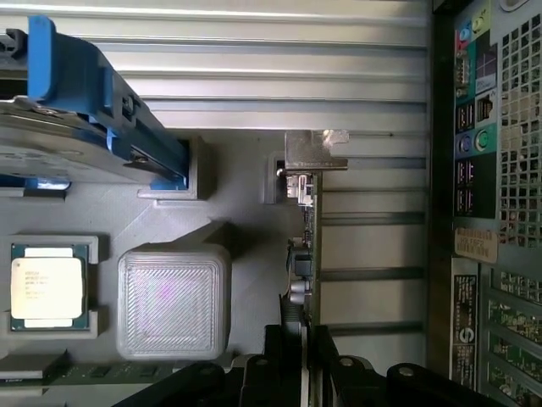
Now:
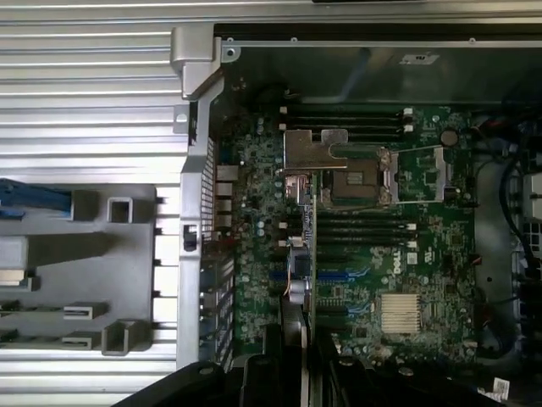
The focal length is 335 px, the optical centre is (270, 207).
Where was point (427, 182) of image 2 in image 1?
out of view
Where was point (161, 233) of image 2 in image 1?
[332, 222]
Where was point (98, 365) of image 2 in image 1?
out of view
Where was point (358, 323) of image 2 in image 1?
out of view
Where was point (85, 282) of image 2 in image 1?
hidden
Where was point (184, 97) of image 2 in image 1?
out of view
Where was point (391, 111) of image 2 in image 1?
out of view
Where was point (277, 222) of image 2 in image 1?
out of view
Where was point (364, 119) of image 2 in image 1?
out of view
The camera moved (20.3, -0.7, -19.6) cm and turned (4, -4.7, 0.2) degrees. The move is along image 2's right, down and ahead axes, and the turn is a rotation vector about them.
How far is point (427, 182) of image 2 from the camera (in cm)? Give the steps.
In image 1: out of view, so can't triangulate
Depth by eye ~ 39.7 cm
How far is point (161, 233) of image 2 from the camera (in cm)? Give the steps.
In image 1: (332, 222)
Lens distortion: small
With the camera's turn undone = (332, 222) rotated by (-4, 4.7, -0.2) degrees = (361, 246)
Shift in x = 361 - 161 = 200 px
Pixels from centre = 361 - 270 = 91 px
Depth = (focal length * move right - pixels from centre * move ahead) / shift = (335 * 20.3 - 91 * (-19.6)) / 200 = (6800.5 - (-1783.6)) / 200 = 8584.1 / 200 = 42.9 cm
